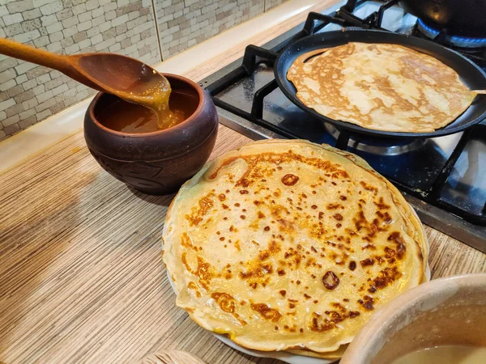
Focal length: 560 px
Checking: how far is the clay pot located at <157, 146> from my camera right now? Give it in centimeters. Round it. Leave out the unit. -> 47
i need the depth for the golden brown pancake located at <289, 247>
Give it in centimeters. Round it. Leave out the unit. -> 47
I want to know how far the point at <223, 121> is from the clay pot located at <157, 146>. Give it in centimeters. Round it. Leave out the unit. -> 18
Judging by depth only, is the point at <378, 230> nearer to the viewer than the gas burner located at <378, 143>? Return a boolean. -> true
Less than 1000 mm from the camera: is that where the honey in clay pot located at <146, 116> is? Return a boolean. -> true
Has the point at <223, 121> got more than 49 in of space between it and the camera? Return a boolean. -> false
